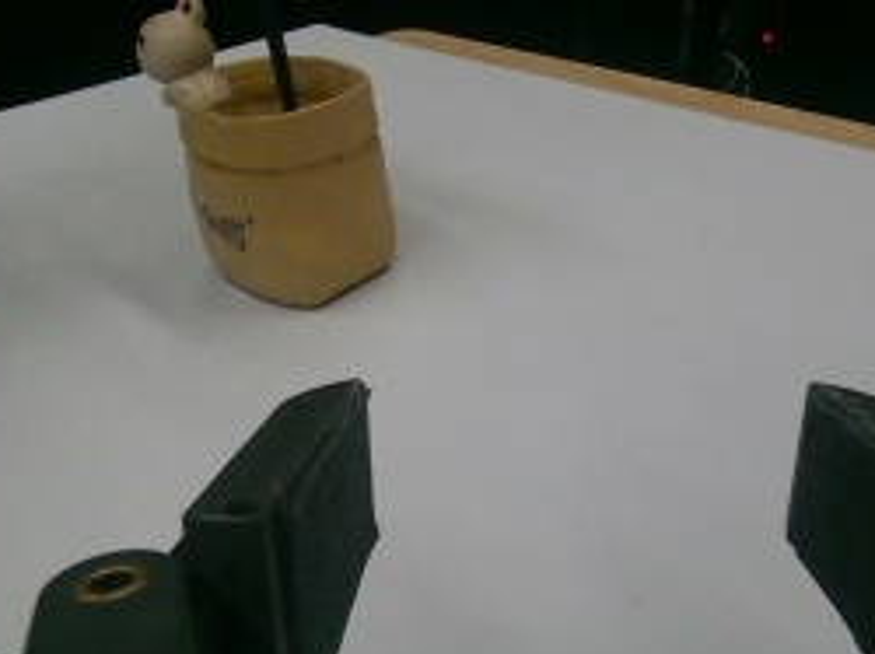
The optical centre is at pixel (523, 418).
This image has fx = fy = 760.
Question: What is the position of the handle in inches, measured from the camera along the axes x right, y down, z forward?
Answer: [-3.5, -5.4, 11.1]

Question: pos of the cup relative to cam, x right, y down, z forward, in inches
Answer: [-3.3, -3.4, 10.7]

